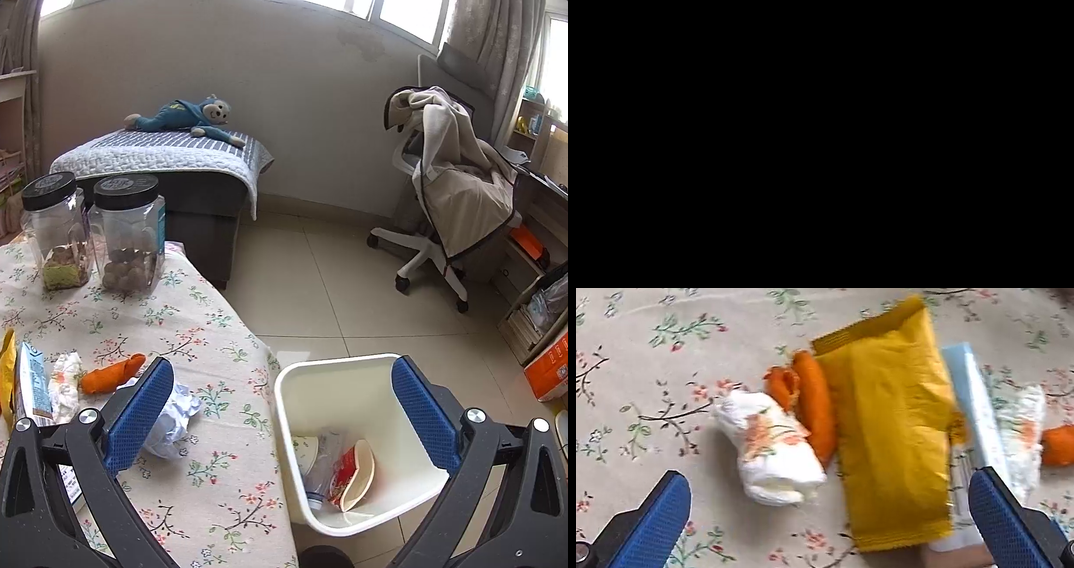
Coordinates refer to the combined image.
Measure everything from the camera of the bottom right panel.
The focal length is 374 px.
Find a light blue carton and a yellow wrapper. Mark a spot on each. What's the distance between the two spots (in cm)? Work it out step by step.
Light blue carton: at (975, 410), depth ~ 17.6 cm
Yellow wrapper: at (886, 421), depth ~ 18.4 cm
Gap across the image ~ 4.5 cm
Depth gap = 18.4 - 17.6 = 0.8 cm
Distance = sqrt(gap across the image**2 + depth gap**2) = sqrt(4.5**2 + 0.8**2) = 4.6 cm
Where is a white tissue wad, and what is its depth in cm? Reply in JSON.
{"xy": [770, 451], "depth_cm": 16.8}
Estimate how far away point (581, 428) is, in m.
0.20
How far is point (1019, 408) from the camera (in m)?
0.20
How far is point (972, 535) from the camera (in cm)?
15.4
